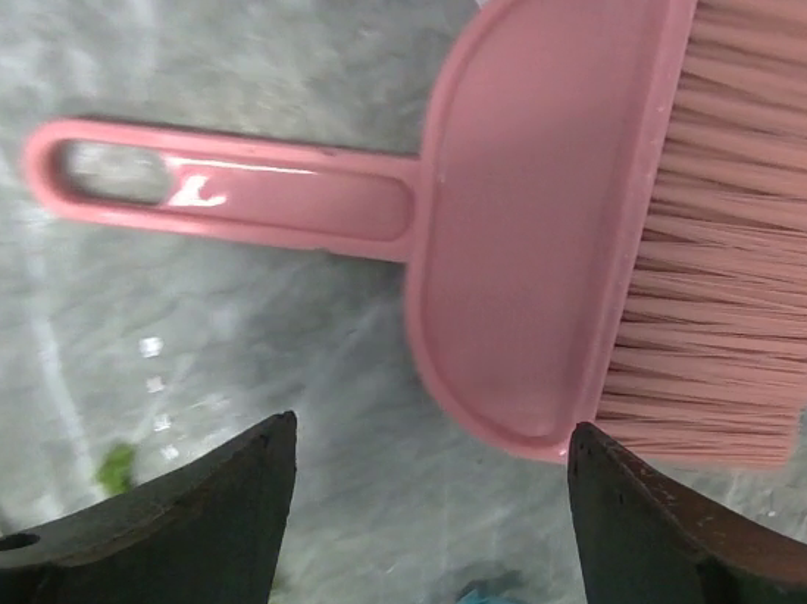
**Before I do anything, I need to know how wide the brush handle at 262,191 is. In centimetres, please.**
Approximately 2.2 cm.

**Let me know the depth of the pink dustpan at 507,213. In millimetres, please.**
It's roughly 149 mm from the lens.

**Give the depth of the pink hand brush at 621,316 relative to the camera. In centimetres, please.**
15.6 cm or so.

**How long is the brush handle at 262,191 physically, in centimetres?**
8.4 cm end to end.

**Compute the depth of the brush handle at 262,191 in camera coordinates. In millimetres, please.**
It's 142 mm away.

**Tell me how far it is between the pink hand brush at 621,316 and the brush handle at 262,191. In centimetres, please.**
They're about 8.9 cm apart.

